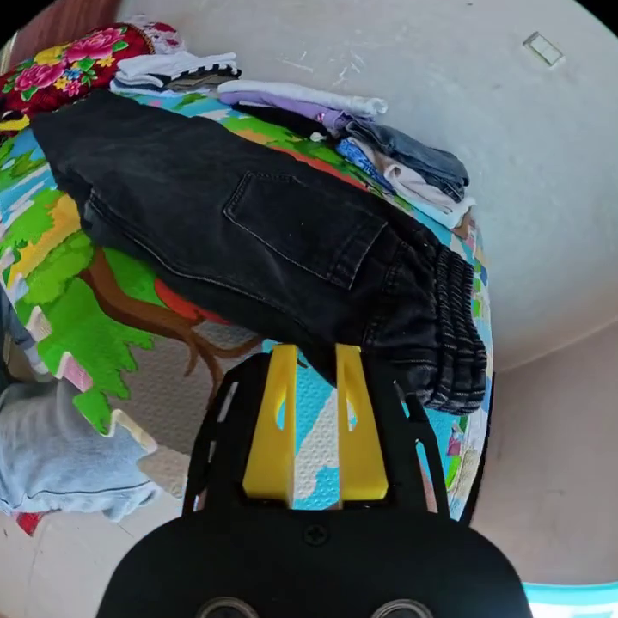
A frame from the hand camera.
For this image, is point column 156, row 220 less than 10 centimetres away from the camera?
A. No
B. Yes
A
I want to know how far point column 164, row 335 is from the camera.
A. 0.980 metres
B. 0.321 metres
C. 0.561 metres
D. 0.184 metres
D
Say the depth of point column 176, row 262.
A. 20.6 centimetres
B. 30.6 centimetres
A
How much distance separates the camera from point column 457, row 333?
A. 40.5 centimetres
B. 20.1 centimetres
B
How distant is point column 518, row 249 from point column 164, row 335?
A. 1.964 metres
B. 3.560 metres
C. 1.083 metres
C
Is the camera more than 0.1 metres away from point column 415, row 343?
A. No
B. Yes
B
